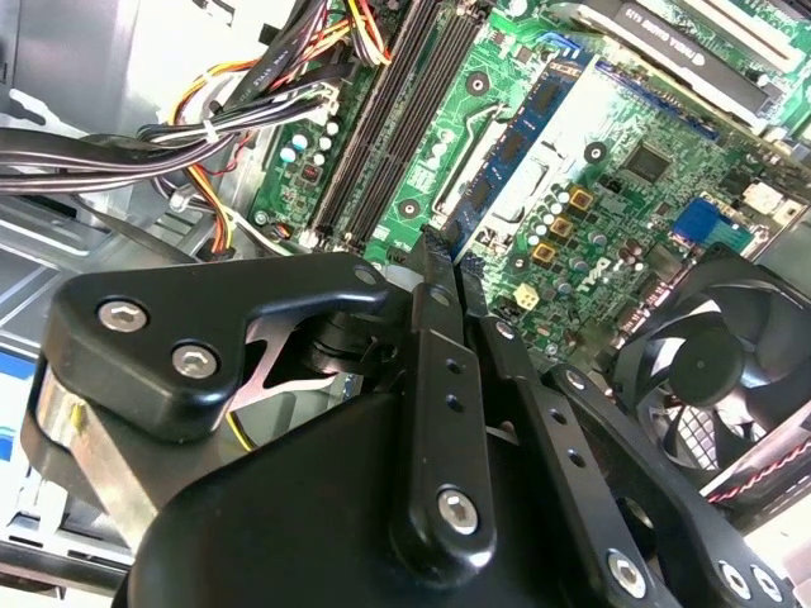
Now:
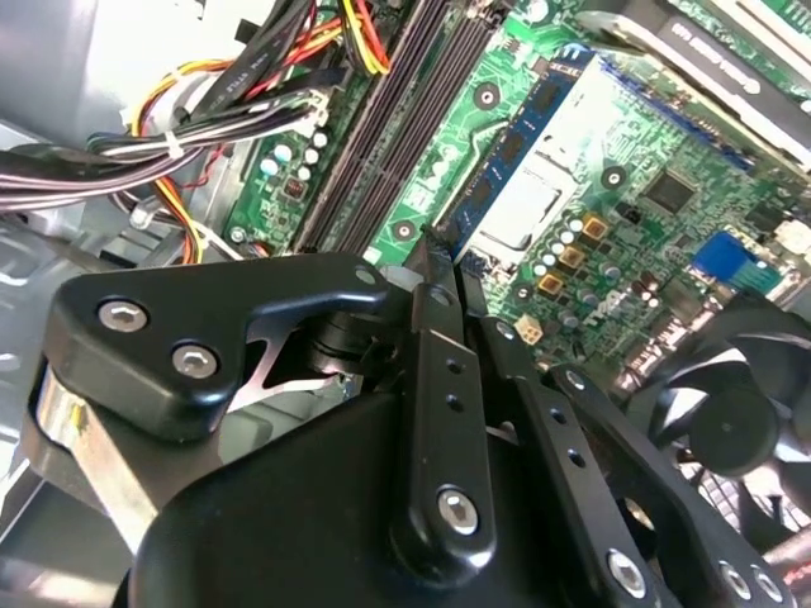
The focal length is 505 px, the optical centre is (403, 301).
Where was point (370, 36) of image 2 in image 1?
[373, 33]
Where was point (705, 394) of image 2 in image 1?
[683, 340]
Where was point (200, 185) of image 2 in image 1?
[229, 171]
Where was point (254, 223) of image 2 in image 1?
[275, 207]
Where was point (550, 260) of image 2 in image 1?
[542, 230]
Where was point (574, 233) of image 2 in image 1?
[562, 205]
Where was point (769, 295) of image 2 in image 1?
[743, 253]
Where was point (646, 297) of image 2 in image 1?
[632, 261]
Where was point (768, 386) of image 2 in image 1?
[736, 326]
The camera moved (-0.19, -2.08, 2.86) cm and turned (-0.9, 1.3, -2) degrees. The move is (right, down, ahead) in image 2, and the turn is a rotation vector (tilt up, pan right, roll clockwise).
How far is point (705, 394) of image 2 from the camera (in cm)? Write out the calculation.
In image 1: (683, 340)
Lens distortion: small
With the camera's turn undone = (683, 340) rotated by (0.9, -1.3, 2) degrees = (667, 341)
Parallax in y = 341 - 394 = -53 px
Pixels from centre = 341 - 301 = 40 px
Depth = (focal length * move down - pixels from centre * move ahead) / parallax = (505 * (-2.08) - 40 * 2.86) / (-53) = (-1050.4 - 114.4) / (-53) = -1164.8 / (-53) = 22.0 cm
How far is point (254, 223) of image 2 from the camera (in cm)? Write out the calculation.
In image 1: (275, 207)
Lens distortion: small
With the camera's turn undone = (275, 207) rotated by (0.9, -1.3, 2) degrees = (266, 194)
Parallax in y = 194 - 223 = -29 px
Pixels from centre = 194 - 301 = -107 px
Depth = (focal length * move down - pixels from centre * move ahead) / parallax = (505 * (-2.08) - (-107) * 2.86) / (-29) = (-1050.4 - (-306.02)) / (-29) = -744.38 / (-29) = 25.7 cm
